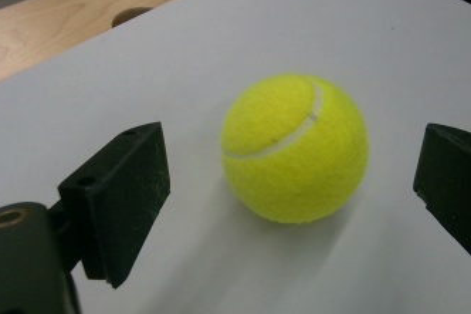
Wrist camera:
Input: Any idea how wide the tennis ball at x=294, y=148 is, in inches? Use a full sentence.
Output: To grasp the tennis ball at x=294, y=148, the gripper must open about 2.4 in.
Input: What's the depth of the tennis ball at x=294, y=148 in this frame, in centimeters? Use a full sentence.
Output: The distance from the camera to the tennis ball at x=294, y=148 is 11.1 cm.
